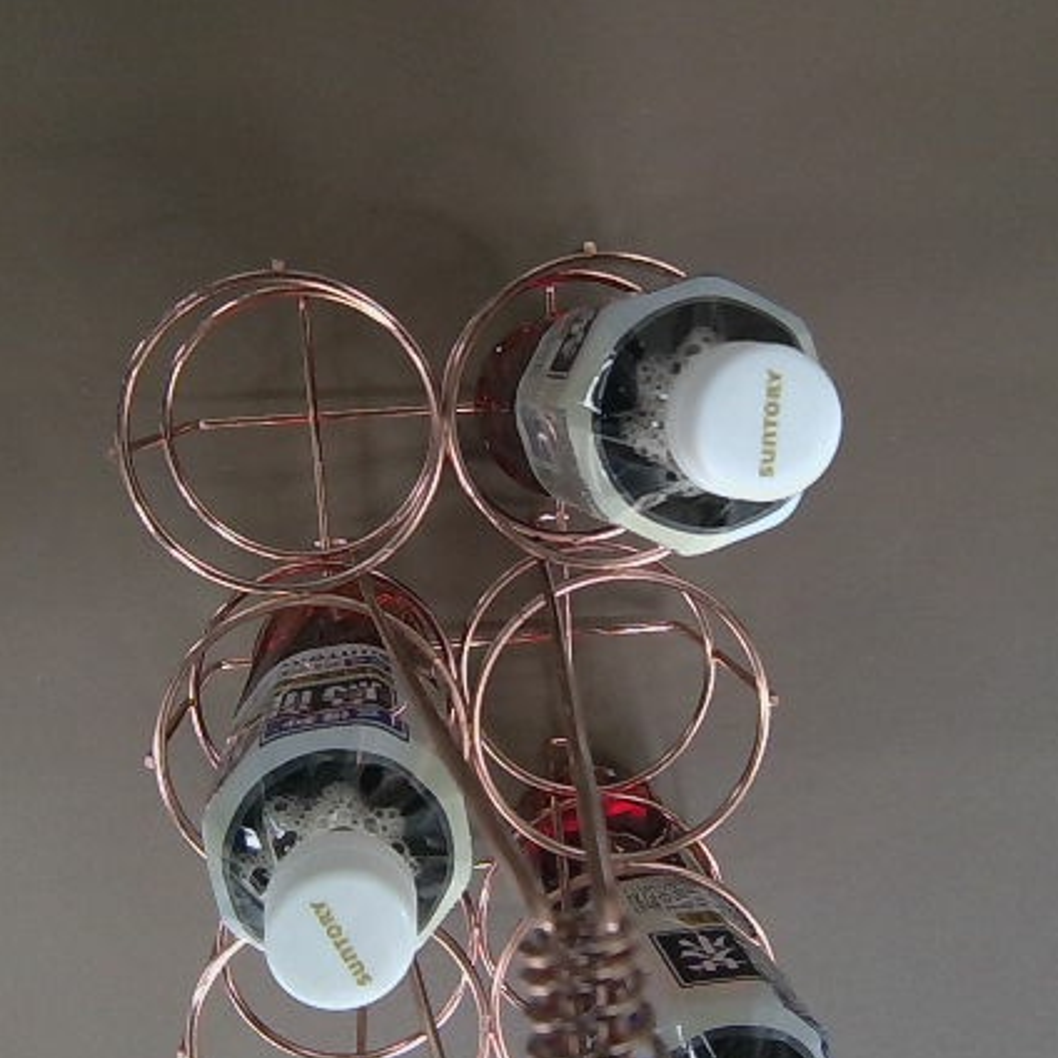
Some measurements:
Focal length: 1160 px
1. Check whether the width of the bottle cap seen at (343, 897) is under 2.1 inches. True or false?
true
